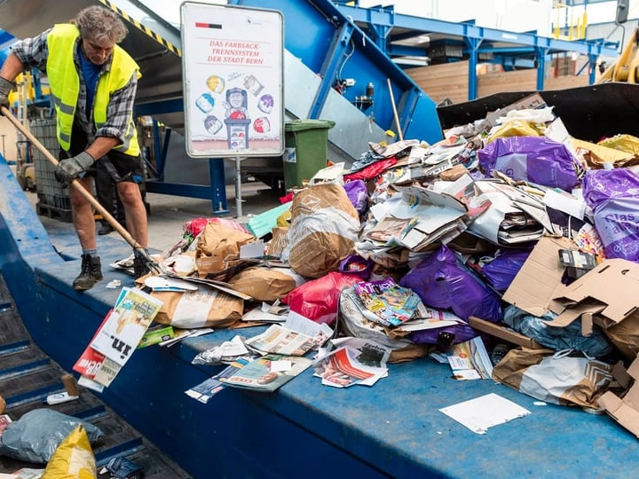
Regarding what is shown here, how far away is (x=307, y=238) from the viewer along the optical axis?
2.46m

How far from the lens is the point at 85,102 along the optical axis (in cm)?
296

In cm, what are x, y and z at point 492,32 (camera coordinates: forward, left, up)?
(1059, -322, 386)

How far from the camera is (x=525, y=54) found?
1442cm

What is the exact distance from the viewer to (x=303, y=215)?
2.55 meters

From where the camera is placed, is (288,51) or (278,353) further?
(288,51)

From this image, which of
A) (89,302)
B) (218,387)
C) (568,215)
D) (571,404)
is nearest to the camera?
(571,404)

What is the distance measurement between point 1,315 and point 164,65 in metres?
2.80

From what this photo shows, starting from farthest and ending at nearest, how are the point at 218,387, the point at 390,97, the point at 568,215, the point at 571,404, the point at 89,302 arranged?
the point at 390,97 > the point at 89,302 > the point at 568,215 > the point at 218,387 > the point at 571,404

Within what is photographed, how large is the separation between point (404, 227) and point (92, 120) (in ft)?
5.99

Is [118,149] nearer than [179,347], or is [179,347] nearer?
[179,347]

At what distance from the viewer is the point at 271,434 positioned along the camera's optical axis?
1801mm

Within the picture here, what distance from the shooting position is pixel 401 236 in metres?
2.15

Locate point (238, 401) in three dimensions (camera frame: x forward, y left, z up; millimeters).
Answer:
(1918, 274, -547)

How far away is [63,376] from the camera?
2.97 m

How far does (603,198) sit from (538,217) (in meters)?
0.31

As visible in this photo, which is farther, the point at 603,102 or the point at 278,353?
the point at 603,102

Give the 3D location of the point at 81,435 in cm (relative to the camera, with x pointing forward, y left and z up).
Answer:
(224, 94, -77)

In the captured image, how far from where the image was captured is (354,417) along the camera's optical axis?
156cm

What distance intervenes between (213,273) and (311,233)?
0.50 metres

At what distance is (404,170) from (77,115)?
5.85 ft

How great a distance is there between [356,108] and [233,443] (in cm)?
474

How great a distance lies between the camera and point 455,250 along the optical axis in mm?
2100
